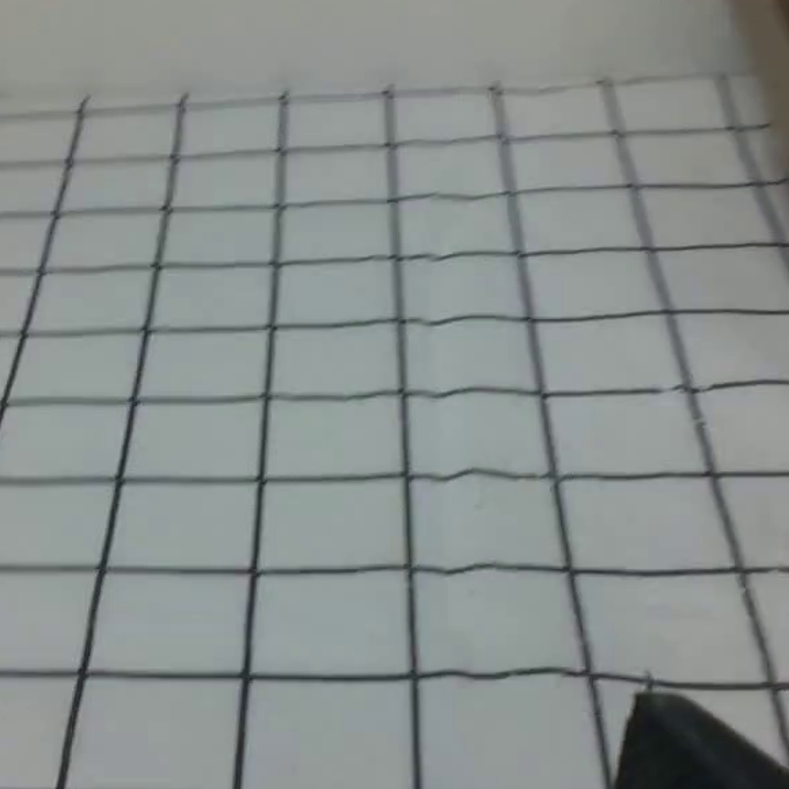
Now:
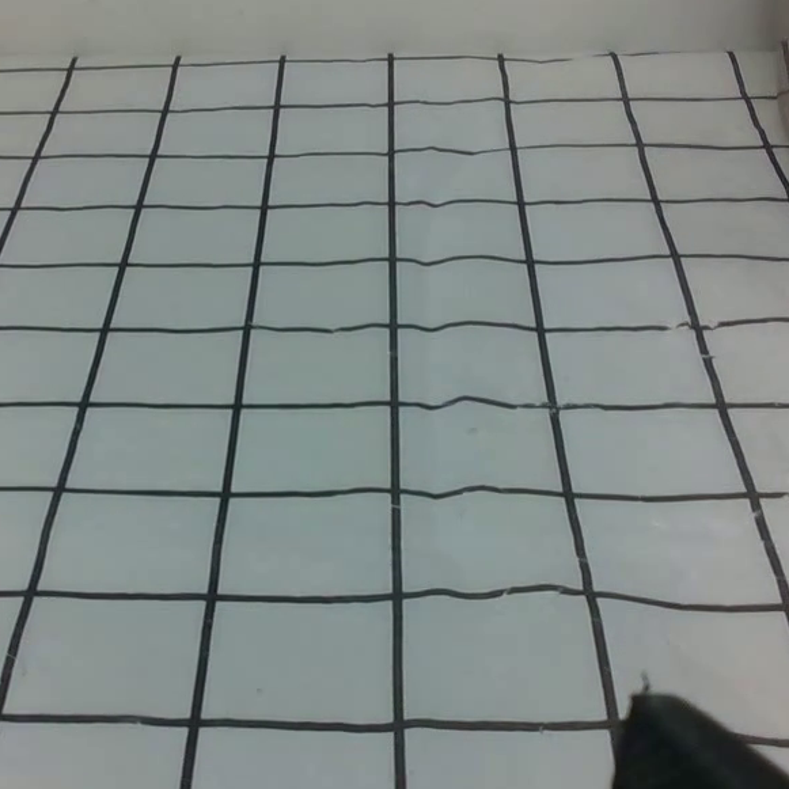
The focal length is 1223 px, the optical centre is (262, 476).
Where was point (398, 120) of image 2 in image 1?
[400, 163]
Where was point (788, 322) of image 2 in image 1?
[776, 384]
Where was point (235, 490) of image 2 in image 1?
[263, 568]
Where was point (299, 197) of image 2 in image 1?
[308, 252]
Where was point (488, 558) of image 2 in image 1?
[496, 636]
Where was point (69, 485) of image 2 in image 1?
[111, 564]
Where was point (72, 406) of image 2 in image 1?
[109, 483]
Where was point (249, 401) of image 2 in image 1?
[271, 474]
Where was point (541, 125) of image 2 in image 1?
[538, 166]
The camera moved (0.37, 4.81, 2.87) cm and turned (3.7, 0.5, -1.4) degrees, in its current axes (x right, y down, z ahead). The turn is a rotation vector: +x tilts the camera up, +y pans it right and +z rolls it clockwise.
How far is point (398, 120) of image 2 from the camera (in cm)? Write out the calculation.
Same point in image 1: (400, 163)
Lens distortion: small
Without the rotation = (400, 163) rotated by (-3.7, -0.5, 1.4) degrees = (394, 249)
Disparity in y = 249 − 120 = 129 px
Pixels from centre = 249 − 476 = -227 px
Depth = (focal length × move down − pixels from centre × move ahead) / disparity = (1223 × 4.81 − (-227) × 2.87) / 129 = (5882.63 − (-651.49)) / 129 = 6534.12 / 129 = 50.7 cm
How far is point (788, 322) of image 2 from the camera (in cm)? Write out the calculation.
Same point in image 1: (776, 384)
Lens distortion: small
Without the rotation = (776, 384) rotated by (-3.7, -0.5, 1.4) degrees = (763, 476)
Disparity in y = 476 − 322 = 154 px
Pixels from centre = 476 − 476 = 0 px
Depth = (focal length × move down − pixels from centre × move ahead) / disparity = (1223 × 4.81 − 0 × 2.87) / 154 = (5882.63 − 0) / 154 = 5882.63 / 154 = 38.2 cm
